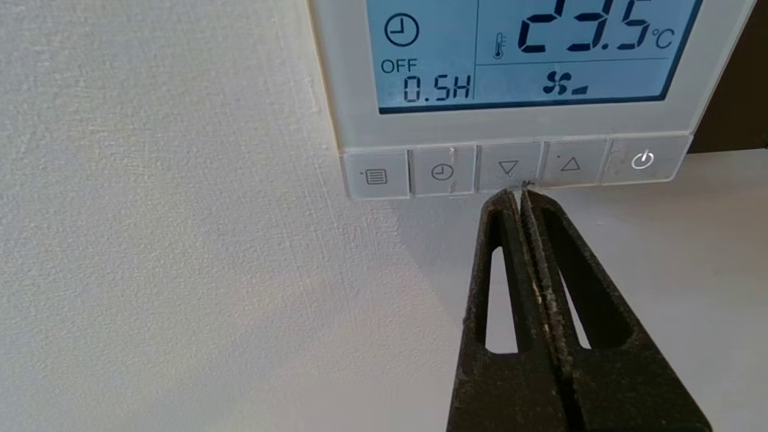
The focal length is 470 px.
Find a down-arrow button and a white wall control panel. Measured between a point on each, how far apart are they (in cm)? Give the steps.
Down-arrow button: at (507, 167), depth ≈ 11.1 cm
White wall control panel: at (518, 126), depth ≈ 10.3 cm
Offset in the image plane ≈ 0.8 cm
Depth offset = 11.1 - 10.3 = 0.8 cm
Total distance = √(offset in the image plane² + depth offset²) = √(0.8² + 0.8²) = 1.1 cm
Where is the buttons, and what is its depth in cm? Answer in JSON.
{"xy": [442, 173], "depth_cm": 11.0}
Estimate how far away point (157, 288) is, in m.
0.154
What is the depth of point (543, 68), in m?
0.093
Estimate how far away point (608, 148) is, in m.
0.109
